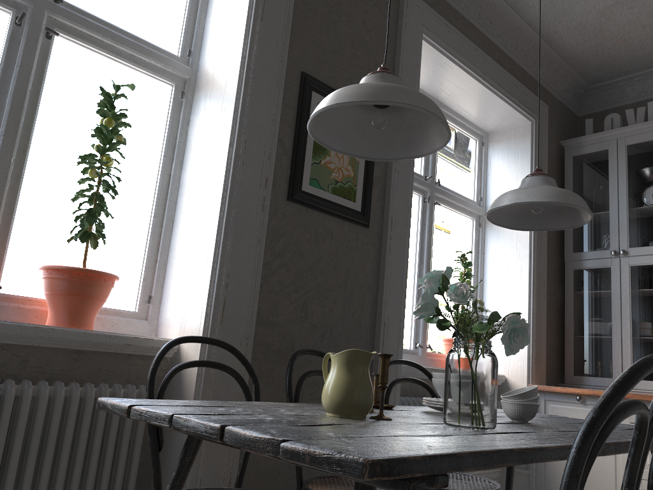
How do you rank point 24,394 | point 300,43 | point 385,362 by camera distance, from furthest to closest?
point 300,43 → point 24,394 → point 385,362

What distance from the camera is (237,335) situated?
218 cm

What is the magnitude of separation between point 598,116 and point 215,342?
4.05m

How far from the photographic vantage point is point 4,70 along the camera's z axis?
207cm

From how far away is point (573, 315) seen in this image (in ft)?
13.6

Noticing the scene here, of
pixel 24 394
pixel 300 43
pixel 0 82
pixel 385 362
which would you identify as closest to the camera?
pixel 385 362

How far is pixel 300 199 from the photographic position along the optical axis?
2488mm

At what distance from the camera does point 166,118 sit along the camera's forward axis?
255 centimetres

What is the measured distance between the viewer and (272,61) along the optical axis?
2.43 meters

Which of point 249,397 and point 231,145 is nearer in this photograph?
point 249,397

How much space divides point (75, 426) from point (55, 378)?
179mm

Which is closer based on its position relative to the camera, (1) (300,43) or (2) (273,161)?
(2) (273,161)

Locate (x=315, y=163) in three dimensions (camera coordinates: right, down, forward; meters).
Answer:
(-0.16, -0.38, 2.59)

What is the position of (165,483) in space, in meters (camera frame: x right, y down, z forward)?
(-0.68, 0.87, 2.06)

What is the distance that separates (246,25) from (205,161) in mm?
597

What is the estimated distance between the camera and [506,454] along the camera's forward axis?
1.03m

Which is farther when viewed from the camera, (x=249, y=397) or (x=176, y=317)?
(x=176, y=317)

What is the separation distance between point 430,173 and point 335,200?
1400 mm

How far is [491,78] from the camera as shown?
3.80m

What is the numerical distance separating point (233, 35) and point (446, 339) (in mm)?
2279

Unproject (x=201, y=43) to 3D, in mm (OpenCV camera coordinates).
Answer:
(-698, -946, 2647)

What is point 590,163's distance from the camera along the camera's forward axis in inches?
169

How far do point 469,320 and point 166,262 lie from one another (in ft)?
4.84
